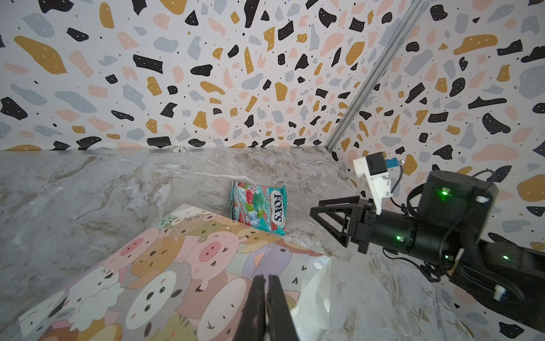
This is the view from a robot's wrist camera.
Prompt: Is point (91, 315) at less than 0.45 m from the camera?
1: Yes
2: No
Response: 1

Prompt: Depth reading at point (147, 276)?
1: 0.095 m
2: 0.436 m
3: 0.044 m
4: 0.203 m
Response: 4

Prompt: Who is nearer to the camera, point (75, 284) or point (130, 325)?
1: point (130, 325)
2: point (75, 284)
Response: 1

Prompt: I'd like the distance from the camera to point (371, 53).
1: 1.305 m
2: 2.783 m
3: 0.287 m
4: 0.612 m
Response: 4

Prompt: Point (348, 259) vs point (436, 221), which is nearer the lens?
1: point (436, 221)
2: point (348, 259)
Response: 1

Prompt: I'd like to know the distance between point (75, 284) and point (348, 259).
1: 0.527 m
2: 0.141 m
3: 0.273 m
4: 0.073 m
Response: 1

